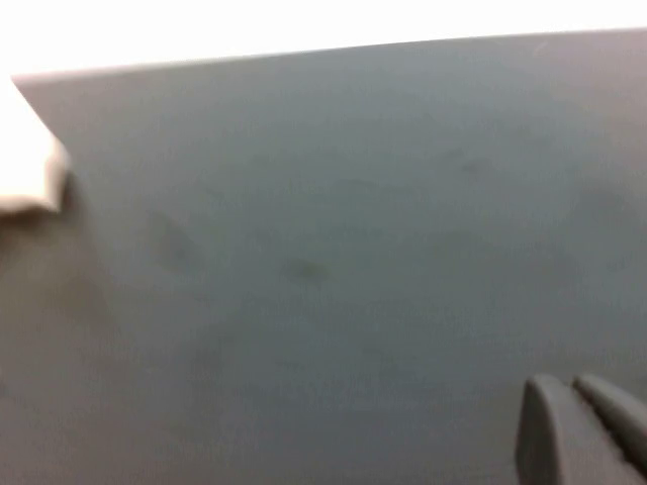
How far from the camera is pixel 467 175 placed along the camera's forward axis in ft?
1.39

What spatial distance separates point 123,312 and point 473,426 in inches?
7.72

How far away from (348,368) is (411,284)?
0.07 meters

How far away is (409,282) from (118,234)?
0.616 feet

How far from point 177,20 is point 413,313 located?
0.41 metres

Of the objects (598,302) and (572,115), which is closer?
(598,302)

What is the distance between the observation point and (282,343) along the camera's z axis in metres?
0.32

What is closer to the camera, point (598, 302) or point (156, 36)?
point (598, 302)

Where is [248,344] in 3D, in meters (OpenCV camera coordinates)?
(-0.039, 0.046, 0.322)

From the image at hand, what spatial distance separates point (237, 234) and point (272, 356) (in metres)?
0.10

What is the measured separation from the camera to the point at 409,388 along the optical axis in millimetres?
295

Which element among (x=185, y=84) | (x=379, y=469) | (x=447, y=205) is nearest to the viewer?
(x=379, y=469)

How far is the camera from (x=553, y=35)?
0.58 metres

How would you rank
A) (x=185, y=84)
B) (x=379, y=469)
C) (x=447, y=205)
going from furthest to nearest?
(x=185, y=84) → (x=447, y=205) → (x=379, y=469)

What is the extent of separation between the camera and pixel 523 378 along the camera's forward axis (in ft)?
0.97

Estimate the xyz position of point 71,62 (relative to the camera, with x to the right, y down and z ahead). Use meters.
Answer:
(-0.237, -0.184, 0.586)

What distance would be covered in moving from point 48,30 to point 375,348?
1.554 feet

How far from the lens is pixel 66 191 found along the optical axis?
0.43 metres

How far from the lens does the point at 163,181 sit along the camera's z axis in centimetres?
43.4

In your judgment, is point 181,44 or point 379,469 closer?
point 379,469

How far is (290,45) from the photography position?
58.9 cm

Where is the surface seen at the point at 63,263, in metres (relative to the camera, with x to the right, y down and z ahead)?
(-0.158, 0.005, 0.377)

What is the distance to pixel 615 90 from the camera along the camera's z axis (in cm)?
50.2
